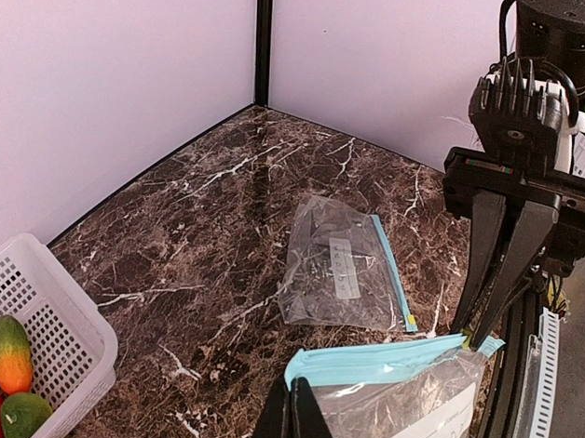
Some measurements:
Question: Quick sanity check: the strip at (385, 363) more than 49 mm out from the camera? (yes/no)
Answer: yes

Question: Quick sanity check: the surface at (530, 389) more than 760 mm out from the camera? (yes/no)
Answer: no

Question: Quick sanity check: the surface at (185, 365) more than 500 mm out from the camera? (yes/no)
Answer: no

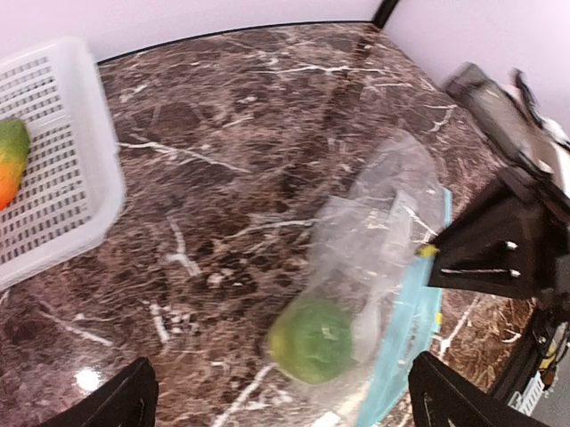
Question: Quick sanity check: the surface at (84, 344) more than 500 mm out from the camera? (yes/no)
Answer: no

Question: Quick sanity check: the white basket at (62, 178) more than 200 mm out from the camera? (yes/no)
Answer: yes

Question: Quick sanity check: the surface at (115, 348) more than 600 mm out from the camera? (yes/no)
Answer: no

